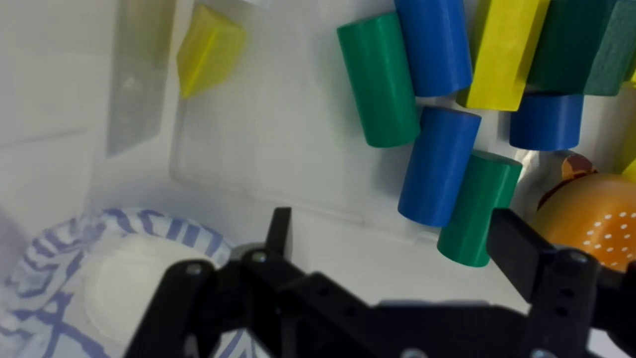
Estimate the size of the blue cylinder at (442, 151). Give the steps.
Actual size ≈ 6.2 cm
Endpoints: (423, 223), (453, 110)
Apparent size = √((453 - 423)² + (223 - 110)²) = 117 px
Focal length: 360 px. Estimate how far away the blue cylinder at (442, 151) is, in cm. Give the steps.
Distance = focal length × actual size / apparent size = 360 × 6.2 / 117 = 19.1 cm
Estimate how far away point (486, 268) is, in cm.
24.8
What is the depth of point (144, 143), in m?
0.21
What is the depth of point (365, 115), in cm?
18.6
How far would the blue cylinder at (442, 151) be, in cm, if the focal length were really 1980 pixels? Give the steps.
Distance = focal length × actual size / apparent size = 1980 × 6.2 / 117 = 104.9 cm
